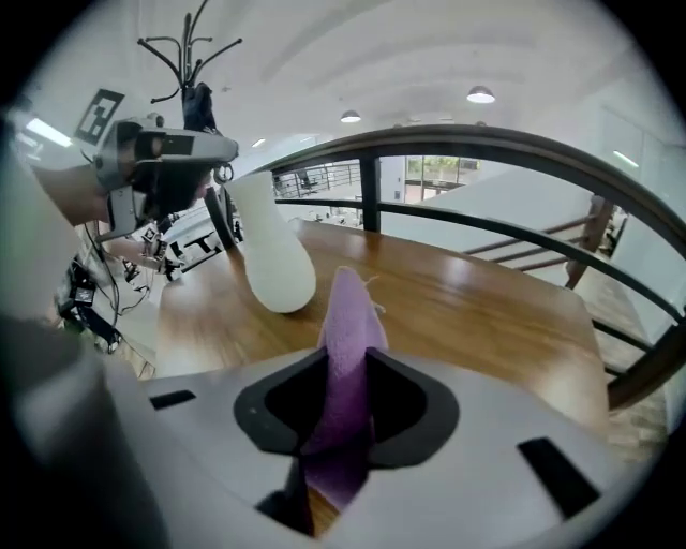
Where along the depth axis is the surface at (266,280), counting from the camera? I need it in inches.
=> 8.0 in
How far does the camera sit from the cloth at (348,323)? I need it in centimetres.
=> 10.3 cm
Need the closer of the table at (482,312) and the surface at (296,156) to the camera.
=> the table at (482,312)
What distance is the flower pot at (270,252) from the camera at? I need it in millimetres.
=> 188 mm
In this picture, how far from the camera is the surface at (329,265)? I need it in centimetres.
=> 36.3 cm
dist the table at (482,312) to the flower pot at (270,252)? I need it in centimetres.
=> 32.0 cm
